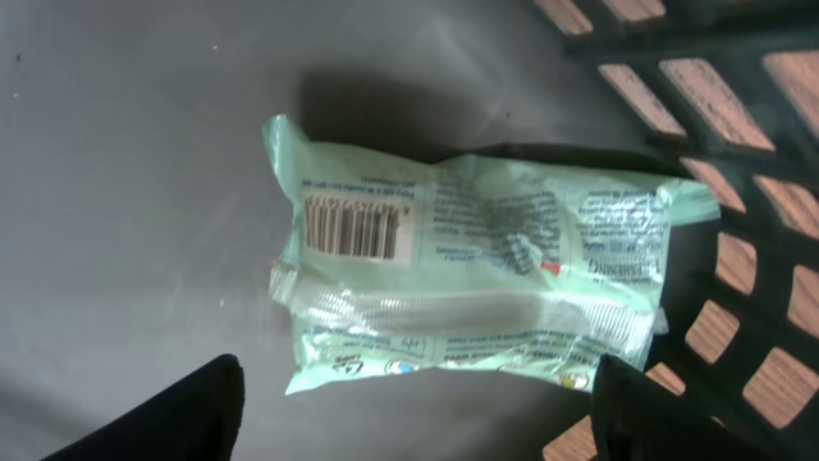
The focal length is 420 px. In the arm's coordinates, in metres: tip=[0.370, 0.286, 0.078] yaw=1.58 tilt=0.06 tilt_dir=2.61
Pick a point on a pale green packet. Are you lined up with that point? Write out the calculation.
Pale green packet: pixel (470, 263)
Spot straight below the gripper: (405, 333)
Error right in the picture ≈ 0.016 m
Error up in the picture ≈ 0.020 m
Picture right, in the arm's axes = (cos(yaw), sin(yaw)) = (cos(1.58), sin(1.58)) = (-0.009, 1.000)
Picture up, in the arm's axes = (-sin(yaw), cos(yaw)) = (-1.000, -0.009)
Move = error right · picture right + error up · picture up = 0.016 · (-0.009, 1.000) + 0.020 · (-1.000, -0.009) = (-0.020, 0.016) m
New position = tip + move = (0.370, 0.286) + (-0.020, 0.016) = (0.350, 0.302) m
Length of the move = √((-0.020)² + 0.016²) = 0.026 m
Lined up (within 0.02 m)? 0.026 ≥ 0.02, so no
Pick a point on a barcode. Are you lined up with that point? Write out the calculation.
Barcode: pixel (351, 226)
Spot straight below the gripper: (405, 333)
Error right in the picture ≈ -0.014 m
Error up in the picture ≈ 0.029 m
Picture right, in the arm's axes = (cos(yaw), sin(yaw)) = (cos(1.58), sin(1.58)) = (-0.009, 1.000)
Picture up, in the arm's axes = (-sin(yaw), cos(yaw)) = (-1.000, -0.009)
Move = error right · picture right + error up · picture up = -0.014 · (-0.009, 1.000) + 0.029 · (-1.000, -0.009) = (-0.029, -0.014) m
New position = tip + move = (0.370, 0.286) + (-0.029, -0.014) = (0.341, 0.272) m
Length of the move = √((-0.029)² + (-0.014)²) = 0.032 m
Lined up (within 0.02 m)? 0.032 ≥ 0.02, so no
